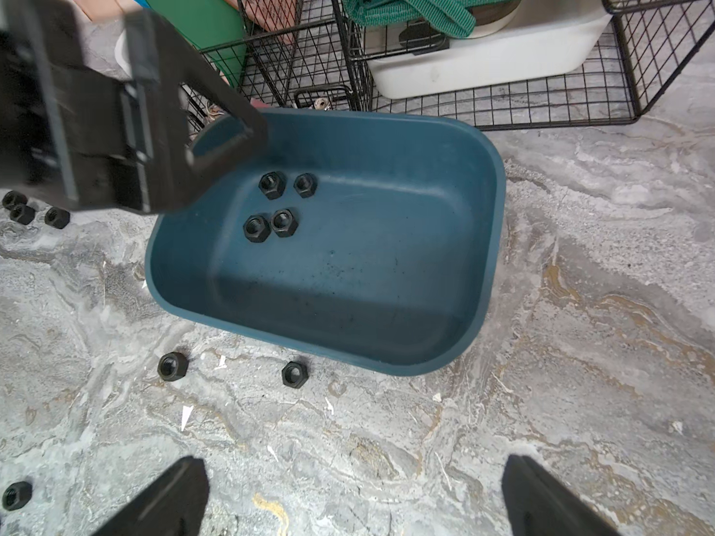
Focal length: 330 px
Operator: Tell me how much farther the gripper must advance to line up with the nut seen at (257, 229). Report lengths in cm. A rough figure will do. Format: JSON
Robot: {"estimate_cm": 23}
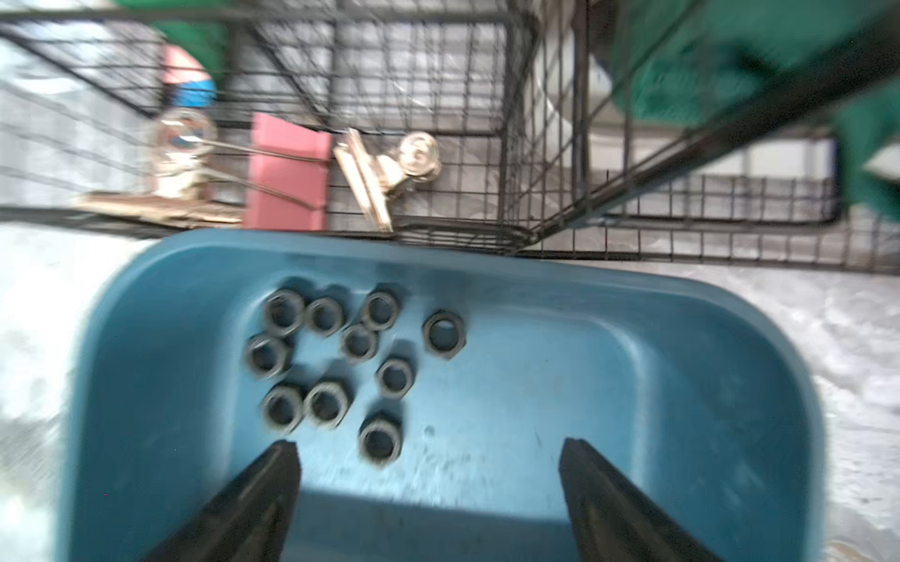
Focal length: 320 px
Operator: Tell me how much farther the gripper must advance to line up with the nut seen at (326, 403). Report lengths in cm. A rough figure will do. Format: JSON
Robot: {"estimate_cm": 5}
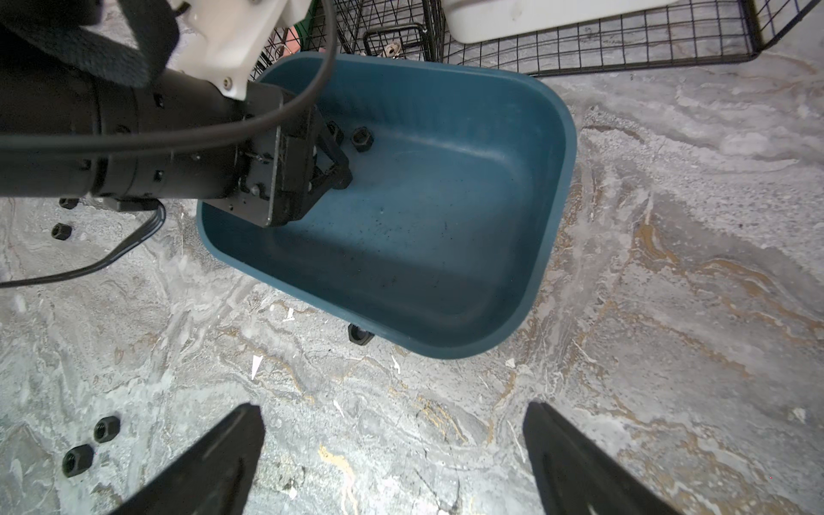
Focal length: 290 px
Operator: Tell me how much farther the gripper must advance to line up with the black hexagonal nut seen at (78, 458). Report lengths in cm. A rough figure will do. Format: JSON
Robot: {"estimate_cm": 9}
